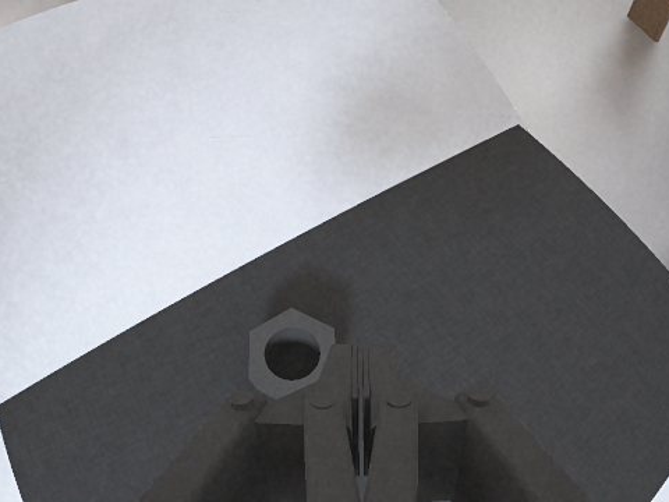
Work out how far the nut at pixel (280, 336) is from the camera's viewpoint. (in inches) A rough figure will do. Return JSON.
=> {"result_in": 8}
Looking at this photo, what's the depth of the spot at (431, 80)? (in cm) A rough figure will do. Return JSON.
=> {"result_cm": 32}
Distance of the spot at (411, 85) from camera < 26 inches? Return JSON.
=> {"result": true}
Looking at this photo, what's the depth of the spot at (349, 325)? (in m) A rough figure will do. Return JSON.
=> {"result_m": 0.21}
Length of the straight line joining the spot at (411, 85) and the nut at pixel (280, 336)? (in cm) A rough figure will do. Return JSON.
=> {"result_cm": 23}
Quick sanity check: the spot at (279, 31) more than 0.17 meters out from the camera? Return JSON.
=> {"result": true}
